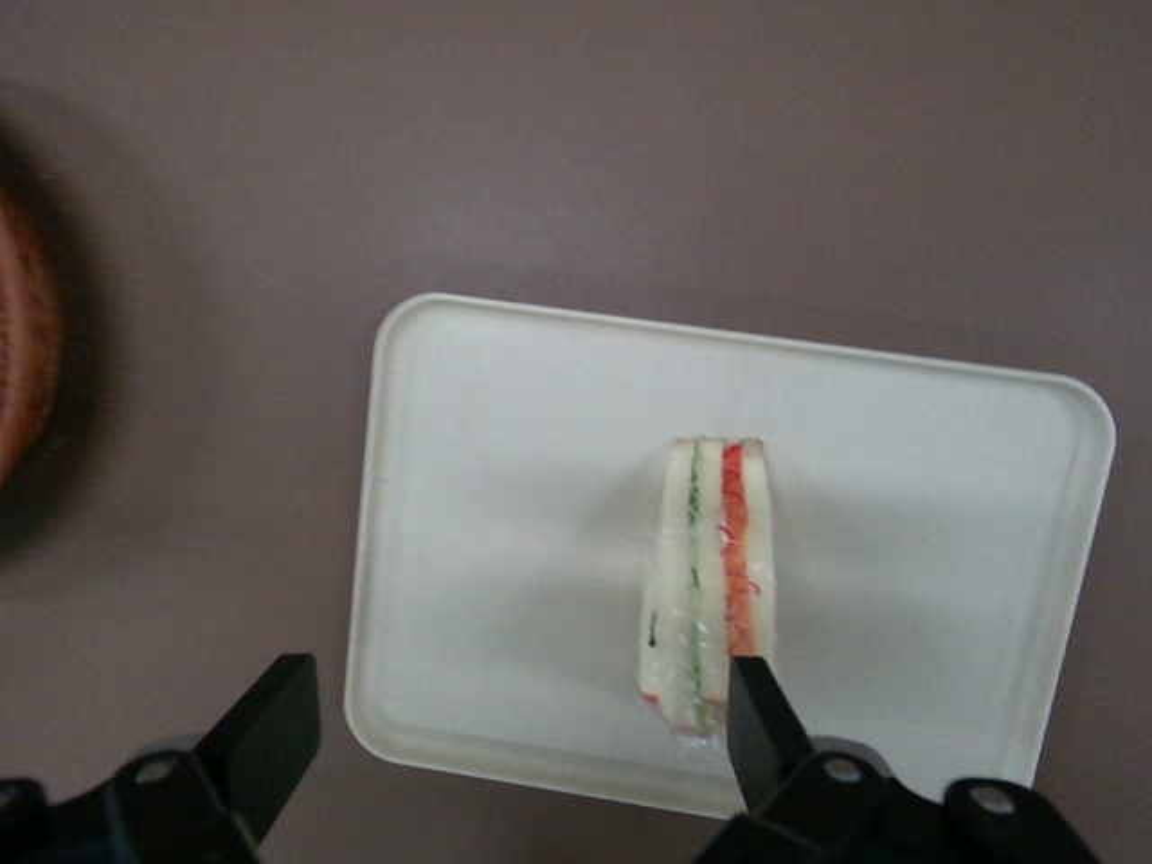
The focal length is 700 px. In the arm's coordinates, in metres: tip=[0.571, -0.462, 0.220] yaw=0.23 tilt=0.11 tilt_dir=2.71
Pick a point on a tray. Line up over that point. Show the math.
Tray: pixel (503, 540)
Spot straight below the gripper: (589, 497)
Error right in the image ~ -0.048 m
Error up in the image ~ -0.025 m
Image right, in the arm's axes = (cos(yaw), sin(yaw)) = (cos(0.23), sin(0.23)) = (0.974, 0.228)
Image up, in the arm's axes = (-sin(yaw), cos(yaw)) = (-0.228, 0.974)
Move = error right * image right + error up * image up = -0.048 * (0.974, 0.228) + (-0.025) * (-0.228, 0.974) = (-0.041, -0.035) m
New position = tip + move = (0.571, -0.462) + (-0.041, -0.035) = (0.530, -0.497) m
Distance to move = sqrt((-0.041)**2 + (-0.035)**2) = 0.054 m
Lined up before moving (within 0.02 m)? 0.054 >= 0.02, so no
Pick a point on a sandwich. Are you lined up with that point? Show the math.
Sandwich: pixel (710, 596)
Spot straight below the gripper: (589, 497)
Error right in the image ~ 0.057 m
Error up in the image ~ -0.032 m
Image right, in the arm's axes = (cos(yaw), sin(yaw)) = (cos(0.23), sin(0.23)) = (0.974, 0.228)
Image up, in the arm's axes = (-sin(yaw), cos(yaw)) = (-0.228, 0.974)
Move = error right * image right + error up * image up = 0.057 * (0.974, 0.228) + (-0.032) * (-0.228, 0.974) = (0.063, -0.018) m
New position = tip + move = (0.571, -0.462) + (0.063, -0.018) = (0.634, -0.480) m
Distance to move = sqrt(0.063**2 + (-0.018)**2) = 0.066 m
Lined up (within 0.02 m)? 0.066 >= 0.02, so no
